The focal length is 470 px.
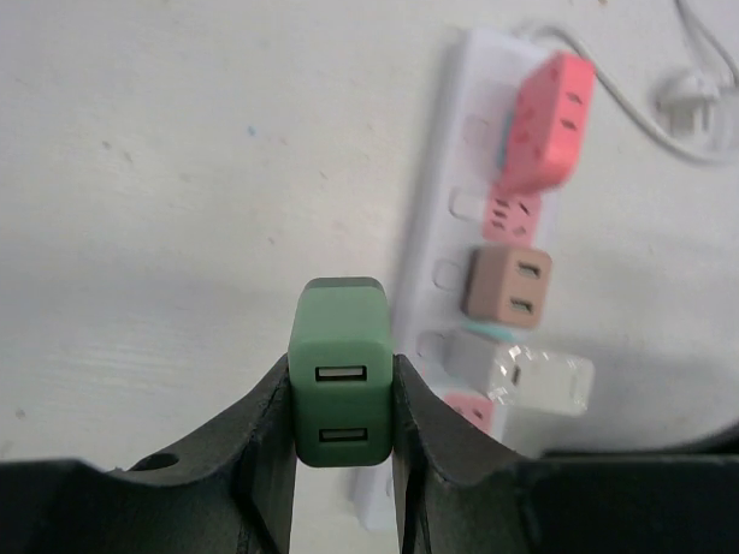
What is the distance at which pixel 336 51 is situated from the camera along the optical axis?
0.909 ft

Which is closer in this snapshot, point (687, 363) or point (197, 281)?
point (197, 281)

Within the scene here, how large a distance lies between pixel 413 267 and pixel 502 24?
167 mm

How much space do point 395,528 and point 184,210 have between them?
22.0 centimetres

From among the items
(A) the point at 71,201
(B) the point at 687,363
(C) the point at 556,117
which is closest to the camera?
(C) the point at 556,117

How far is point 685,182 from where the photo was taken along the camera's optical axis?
33.2 centimetres

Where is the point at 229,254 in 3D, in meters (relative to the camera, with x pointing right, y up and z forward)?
(-0.081, 0.013, 0.271)

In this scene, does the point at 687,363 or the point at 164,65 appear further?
the point at 687,363

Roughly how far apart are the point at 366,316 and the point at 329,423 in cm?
3.0

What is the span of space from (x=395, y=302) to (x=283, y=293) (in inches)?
2.69

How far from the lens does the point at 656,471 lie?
33mm

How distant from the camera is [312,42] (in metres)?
0.274

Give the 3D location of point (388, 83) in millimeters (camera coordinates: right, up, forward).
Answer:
(11, 117, 284)

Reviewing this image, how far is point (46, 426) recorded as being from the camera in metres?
0.257

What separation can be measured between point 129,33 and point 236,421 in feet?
0.822

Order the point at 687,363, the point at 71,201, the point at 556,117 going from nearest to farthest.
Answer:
the point at 556,117, the point at 71,201, the point at 687,363

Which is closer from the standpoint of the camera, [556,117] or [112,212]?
[556,117]

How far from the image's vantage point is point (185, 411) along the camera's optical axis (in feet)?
0.889

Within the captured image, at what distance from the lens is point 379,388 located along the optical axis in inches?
4.67

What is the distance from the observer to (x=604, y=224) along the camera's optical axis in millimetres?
320

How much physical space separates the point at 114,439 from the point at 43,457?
0.122ft

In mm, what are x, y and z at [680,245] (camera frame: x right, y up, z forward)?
(225, 23, 334)

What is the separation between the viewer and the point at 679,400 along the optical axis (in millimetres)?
341
